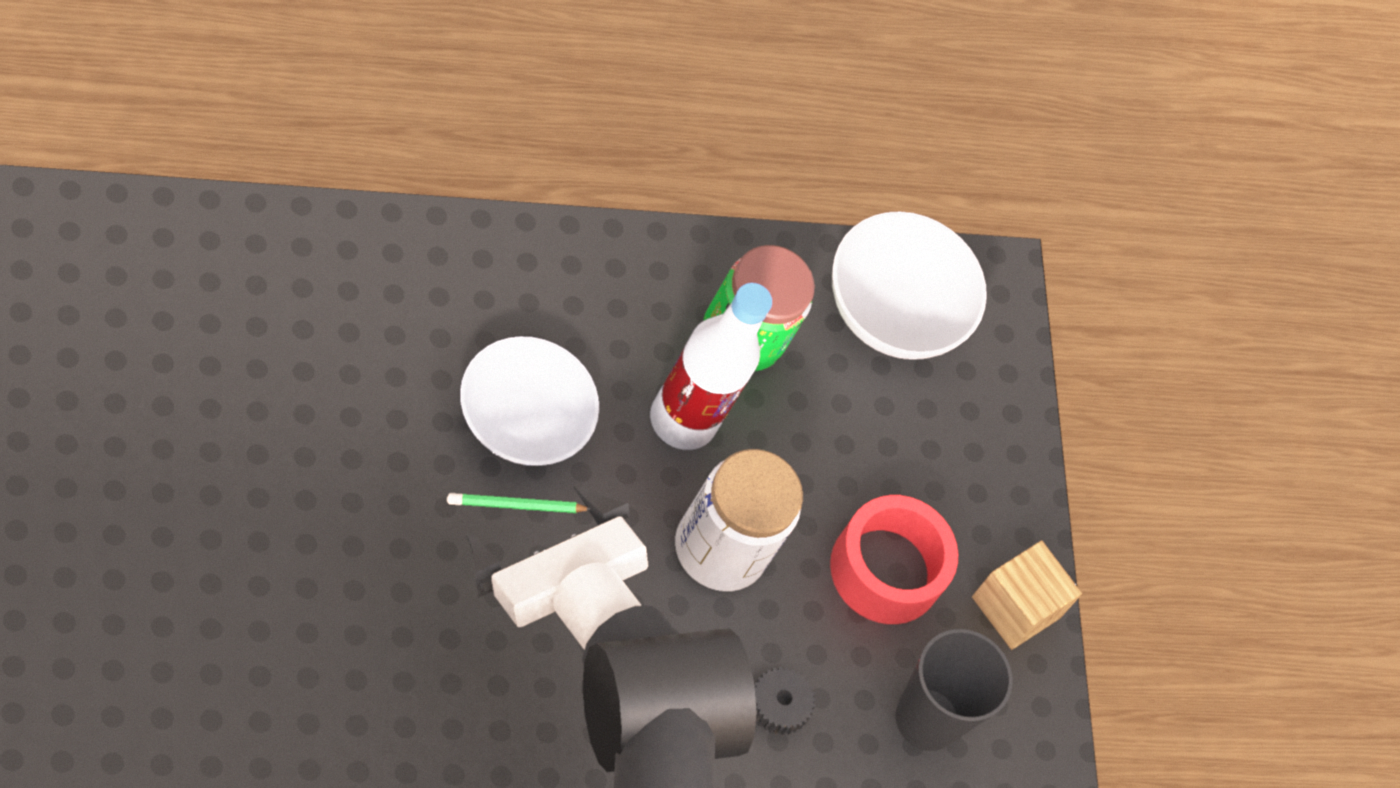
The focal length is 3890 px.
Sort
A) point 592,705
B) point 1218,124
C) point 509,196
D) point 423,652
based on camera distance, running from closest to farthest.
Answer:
point 592,705
point 423,652
point 509,196
point 1218,124

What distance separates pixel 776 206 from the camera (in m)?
4.227

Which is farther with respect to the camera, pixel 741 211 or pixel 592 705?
pixel 741 211

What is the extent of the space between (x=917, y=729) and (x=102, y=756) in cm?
67.6

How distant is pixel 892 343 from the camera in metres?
3.443

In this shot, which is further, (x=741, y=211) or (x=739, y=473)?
(x=741, y=211)

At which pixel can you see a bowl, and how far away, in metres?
[529, 401], 3.329 metres

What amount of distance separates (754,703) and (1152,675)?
1.211 meters

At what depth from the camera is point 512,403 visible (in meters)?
3.324

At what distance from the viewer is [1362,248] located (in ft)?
14.436

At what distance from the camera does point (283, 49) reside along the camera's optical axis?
13.629 feet

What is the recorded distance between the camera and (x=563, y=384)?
3.334 m

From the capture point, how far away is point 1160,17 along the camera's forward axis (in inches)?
175.85

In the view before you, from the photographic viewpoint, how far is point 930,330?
3458mm

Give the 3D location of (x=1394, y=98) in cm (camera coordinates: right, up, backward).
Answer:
(80.4, 34.2, -450.2)

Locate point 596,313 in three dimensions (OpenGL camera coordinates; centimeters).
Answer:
(-9.0, 7.0, -338.7)

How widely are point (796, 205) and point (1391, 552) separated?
2.463 ft

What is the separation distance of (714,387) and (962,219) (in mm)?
1090
